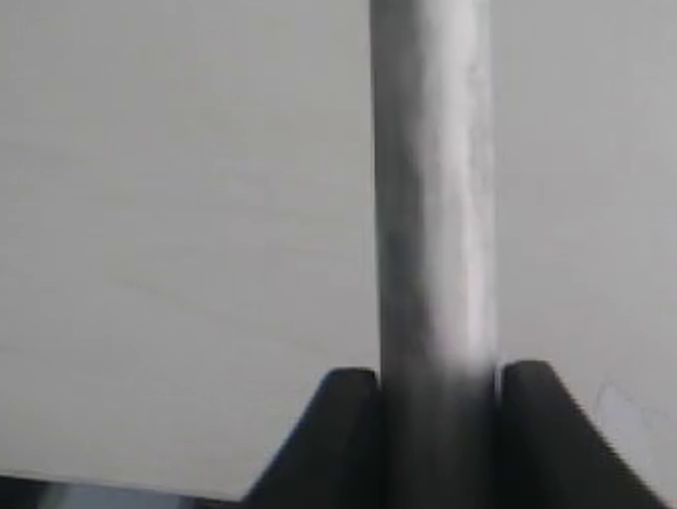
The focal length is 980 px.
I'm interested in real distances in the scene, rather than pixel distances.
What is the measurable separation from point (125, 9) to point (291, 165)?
0.170 feet

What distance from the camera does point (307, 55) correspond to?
9.11 inches

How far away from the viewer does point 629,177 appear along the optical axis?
0.25 metres

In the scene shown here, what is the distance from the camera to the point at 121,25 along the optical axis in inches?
8.85

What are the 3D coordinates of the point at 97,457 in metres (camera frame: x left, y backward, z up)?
(0.058, -0.250, -0.048)

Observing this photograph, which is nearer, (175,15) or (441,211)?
(441,211)

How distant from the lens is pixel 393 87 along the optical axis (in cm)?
10.3

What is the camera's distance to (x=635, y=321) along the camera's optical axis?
25.8 cm

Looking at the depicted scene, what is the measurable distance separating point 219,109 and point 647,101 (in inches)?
4.21

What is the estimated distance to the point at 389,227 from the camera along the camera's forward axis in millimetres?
107

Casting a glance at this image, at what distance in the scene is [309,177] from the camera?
0.24 metres

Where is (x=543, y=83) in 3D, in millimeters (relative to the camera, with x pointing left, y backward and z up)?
(-51, -239, 42)

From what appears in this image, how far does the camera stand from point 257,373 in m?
0.25

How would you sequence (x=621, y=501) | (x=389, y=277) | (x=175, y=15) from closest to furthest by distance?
(x=621, y=501)
(x=389, y=277)
(x=175, y=15)

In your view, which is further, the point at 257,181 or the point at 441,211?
the point at 257,181

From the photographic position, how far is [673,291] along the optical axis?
257 mm

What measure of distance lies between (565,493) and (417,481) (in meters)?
0.02

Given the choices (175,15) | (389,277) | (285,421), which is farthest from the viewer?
(285,421)

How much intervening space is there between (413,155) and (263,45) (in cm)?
13.5

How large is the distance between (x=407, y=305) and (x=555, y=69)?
0.15 metres

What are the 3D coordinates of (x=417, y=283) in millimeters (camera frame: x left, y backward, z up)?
(-8, -105, -3)

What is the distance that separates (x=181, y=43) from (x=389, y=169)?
0.14m
